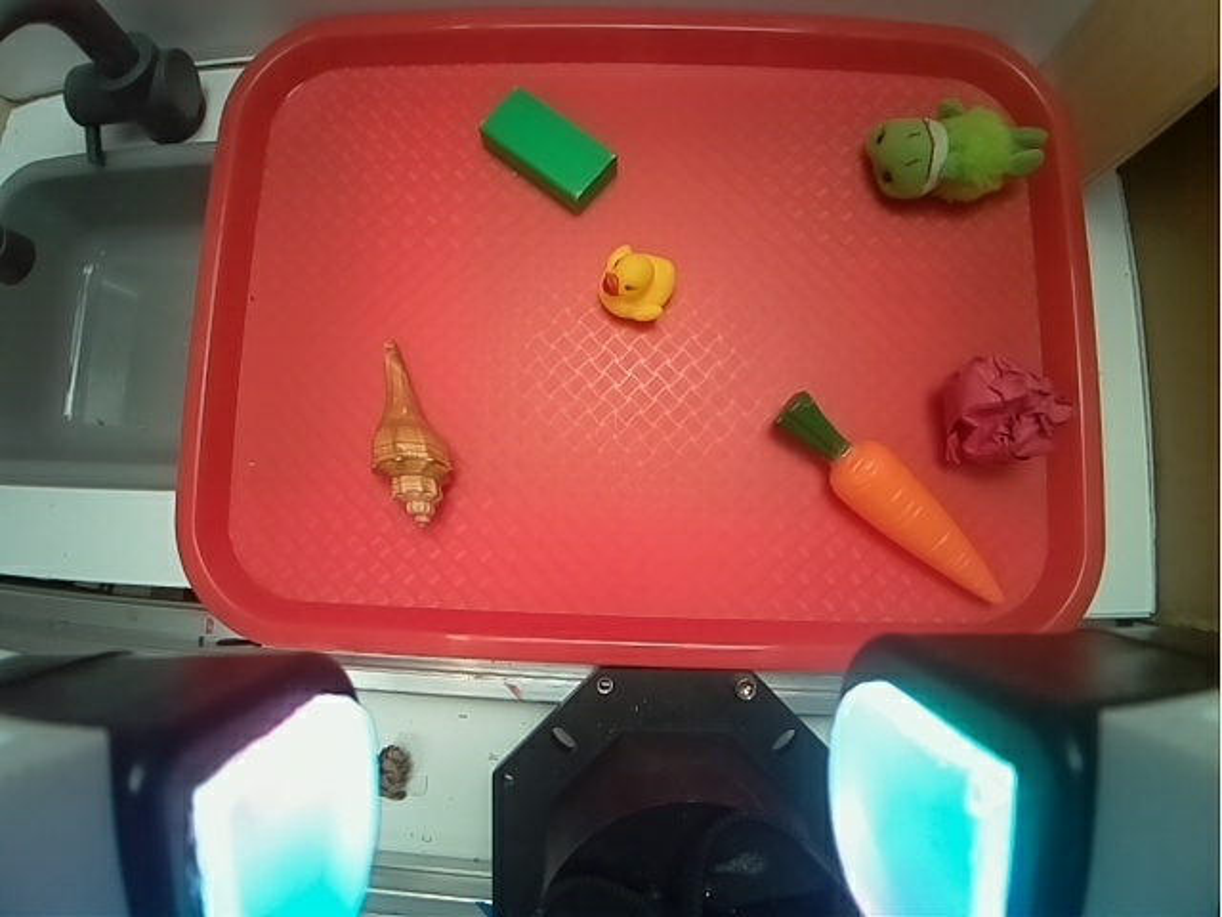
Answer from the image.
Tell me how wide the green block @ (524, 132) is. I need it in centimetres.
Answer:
about 3.2 cm
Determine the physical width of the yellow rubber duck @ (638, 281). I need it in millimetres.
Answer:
about 31 mm
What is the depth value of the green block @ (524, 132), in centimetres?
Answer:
about 30.0 cm
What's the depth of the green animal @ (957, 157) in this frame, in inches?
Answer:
about 10.7 in
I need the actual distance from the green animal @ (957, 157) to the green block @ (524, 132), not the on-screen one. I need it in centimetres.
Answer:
about 20.1 cm
